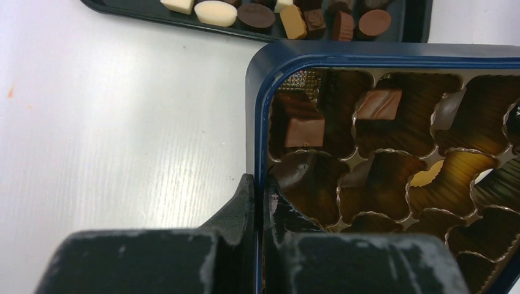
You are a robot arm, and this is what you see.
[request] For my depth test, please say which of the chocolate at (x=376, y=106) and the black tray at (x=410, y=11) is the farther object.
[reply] My answer is the black tray.
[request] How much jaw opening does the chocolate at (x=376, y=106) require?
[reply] Something like 1.7 centimeters.
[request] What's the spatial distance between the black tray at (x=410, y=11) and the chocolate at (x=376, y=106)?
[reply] Roughly 19.7 centimeters.
